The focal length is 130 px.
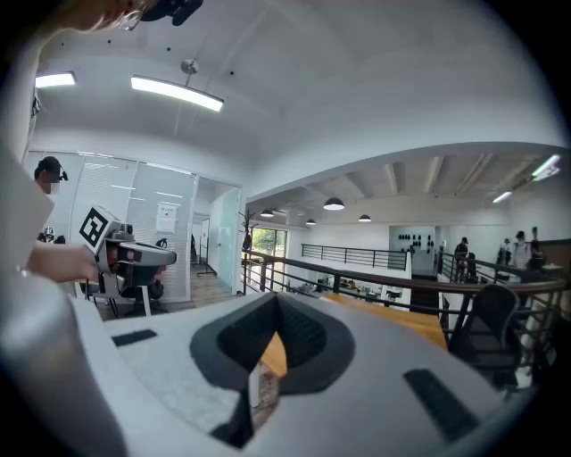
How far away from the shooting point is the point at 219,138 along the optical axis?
2.340 meters

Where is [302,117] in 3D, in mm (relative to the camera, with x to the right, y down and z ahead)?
(389, -1863, 1901)

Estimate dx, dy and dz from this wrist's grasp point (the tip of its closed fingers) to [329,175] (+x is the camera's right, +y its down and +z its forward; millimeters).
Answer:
(661, -722, 1515)

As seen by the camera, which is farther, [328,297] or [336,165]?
[336,165]

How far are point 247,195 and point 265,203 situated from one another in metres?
3.187

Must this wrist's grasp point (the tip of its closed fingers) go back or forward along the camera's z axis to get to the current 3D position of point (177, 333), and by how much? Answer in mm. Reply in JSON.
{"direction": "back", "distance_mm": 69}

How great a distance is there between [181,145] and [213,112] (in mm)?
857

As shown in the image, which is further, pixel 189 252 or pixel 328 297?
pixel 189 252

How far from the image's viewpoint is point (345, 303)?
3.293 feet

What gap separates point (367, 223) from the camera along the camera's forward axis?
231.62 inches

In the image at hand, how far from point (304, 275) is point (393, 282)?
6.742 meters

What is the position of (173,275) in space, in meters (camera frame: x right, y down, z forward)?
(-1.811, 0.833, 1.891)

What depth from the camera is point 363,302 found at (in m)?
0.996

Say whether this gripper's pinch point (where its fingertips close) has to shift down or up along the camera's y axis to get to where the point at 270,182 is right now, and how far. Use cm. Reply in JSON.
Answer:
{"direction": "up", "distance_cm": 84.4}

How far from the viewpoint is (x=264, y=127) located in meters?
2.336

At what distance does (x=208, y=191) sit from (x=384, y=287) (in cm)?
855.2

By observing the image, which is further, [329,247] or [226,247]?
[329,247]

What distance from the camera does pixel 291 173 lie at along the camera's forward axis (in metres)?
1.958

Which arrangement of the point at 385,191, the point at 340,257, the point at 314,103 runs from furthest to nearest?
the point at 340,257
the point at 385,191
the point at 314,103

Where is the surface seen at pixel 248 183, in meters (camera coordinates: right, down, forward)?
(-0.674, -0.958, 2.847)

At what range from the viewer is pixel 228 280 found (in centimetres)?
276.2

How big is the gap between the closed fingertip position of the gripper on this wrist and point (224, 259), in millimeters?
3243

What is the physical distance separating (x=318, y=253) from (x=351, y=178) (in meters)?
4.500

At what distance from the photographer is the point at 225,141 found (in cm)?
242.0

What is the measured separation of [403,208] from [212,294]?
7.312m

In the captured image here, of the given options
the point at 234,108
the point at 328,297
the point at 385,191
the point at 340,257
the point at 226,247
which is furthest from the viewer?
the point at 340,257

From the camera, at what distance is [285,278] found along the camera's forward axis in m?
6.822
